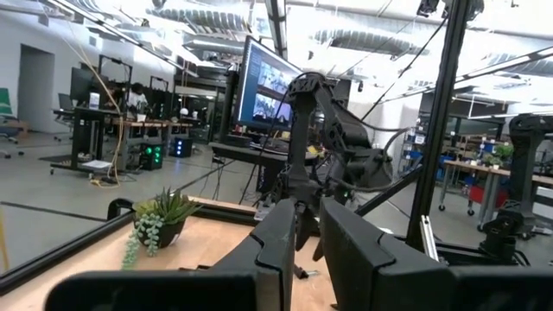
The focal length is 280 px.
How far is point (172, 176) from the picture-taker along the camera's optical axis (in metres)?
4.667

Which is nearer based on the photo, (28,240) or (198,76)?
(28,240)

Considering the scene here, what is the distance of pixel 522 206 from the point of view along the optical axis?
0.716 meters

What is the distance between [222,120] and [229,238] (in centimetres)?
91.5

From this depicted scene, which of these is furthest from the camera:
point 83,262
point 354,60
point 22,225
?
point 354,60

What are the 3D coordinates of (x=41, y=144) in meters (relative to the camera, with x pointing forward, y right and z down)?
(5.149, -4.418, -0.260)

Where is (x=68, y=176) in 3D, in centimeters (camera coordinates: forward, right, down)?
(381.4, -289.0, 24.8)

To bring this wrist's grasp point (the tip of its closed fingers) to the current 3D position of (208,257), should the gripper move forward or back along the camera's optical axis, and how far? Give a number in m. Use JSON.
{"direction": "forward", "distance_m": 0.448}

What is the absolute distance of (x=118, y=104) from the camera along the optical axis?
13.269 feet

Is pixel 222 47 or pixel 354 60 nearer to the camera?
pixel 354 60

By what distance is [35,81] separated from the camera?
501.9 cm

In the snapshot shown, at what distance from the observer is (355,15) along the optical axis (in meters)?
3.962

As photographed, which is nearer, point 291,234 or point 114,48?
point 291,234

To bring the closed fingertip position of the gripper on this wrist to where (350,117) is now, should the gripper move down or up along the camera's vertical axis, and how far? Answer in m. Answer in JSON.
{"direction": "up", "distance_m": 0.108}

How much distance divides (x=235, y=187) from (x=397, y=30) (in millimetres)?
3275

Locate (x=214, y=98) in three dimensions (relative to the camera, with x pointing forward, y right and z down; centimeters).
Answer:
(552.0, -126.0, -117.9)

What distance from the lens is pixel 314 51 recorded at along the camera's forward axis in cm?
481.7

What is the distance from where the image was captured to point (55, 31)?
16.319 ft

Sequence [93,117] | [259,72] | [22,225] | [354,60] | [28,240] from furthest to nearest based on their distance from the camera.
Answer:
[354,60] → [93,117] → [22,225] → [28,240] → [259,72]

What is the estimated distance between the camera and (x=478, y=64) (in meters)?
3.895

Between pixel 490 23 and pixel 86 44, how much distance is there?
20.921ft

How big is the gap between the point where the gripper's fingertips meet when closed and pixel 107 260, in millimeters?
516

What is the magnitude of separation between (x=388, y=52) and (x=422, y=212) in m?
4.162

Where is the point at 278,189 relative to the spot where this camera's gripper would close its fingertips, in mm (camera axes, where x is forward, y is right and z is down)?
(653, -10, 65)

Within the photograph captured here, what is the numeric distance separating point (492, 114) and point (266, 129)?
207.36 inches

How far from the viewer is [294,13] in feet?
13.378

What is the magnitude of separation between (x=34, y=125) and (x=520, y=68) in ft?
26.395
